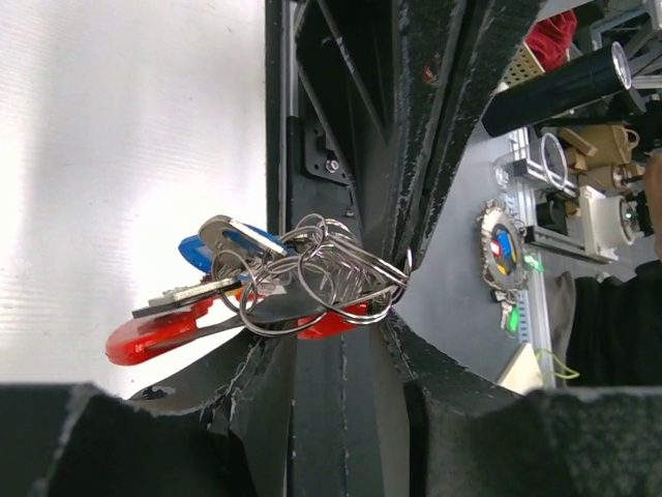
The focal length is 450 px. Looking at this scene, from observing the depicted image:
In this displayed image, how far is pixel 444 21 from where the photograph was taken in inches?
3.84

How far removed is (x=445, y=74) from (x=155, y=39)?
1.162ft

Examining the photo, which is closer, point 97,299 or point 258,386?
point 258,386

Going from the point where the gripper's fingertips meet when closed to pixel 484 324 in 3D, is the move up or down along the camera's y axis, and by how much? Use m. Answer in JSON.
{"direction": "down", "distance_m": 0.093}

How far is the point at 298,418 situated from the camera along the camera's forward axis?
412 millimetres

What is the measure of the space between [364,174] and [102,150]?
10.94 inches

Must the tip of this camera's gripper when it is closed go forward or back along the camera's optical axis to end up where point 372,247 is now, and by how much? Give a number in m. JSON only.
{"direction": "back", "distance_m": 0.025}

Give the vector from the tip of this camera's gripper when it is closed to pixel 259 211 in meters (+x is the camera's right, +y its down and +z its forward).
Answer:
(-0.067, -0.054, 0.271)

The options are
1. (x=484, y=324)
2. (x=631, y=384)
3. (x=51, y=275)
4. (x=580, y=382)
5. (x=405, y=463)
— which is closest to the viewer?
(x=405, y=463)

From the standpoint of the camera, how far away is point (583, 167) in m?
3.382

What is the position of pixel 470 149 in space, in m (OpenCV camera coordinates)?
(0.223, -0.158, 0.718)

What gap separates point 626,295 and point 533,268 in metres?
0.376

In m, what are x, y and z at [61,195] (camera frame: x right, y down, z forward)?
(-0.186, -0.037, 0.311)

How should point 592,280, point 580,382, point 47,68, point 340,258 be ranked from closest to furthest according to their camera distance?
point 340,258 < point 47,68 < point 580,382 < point 592,280

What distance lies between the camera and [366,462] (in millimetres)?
453

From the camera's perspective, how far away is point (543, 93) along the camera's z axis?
684 mm

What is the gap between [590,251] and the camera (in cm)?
94.9

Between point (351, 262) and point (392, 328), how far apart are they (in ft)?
0.068

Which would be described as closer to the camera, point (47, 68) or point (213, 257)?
point (213, 257)

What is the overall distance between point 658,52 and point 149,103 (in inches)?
116.73

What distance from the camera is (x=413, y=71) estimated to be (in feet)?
0.328

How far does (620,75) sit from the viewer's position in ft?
1.975

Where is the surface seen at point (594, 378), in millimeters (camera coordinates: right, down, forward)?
(580, 286, 970)

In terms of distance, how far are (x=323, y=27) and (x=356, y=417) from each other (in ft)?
1.311

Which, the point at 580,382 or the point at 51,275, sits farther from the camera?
the point at 580,382

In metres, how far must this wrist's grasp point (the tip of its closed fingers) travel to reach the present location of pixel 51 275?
0.239

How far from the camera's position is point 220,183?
39.7cm
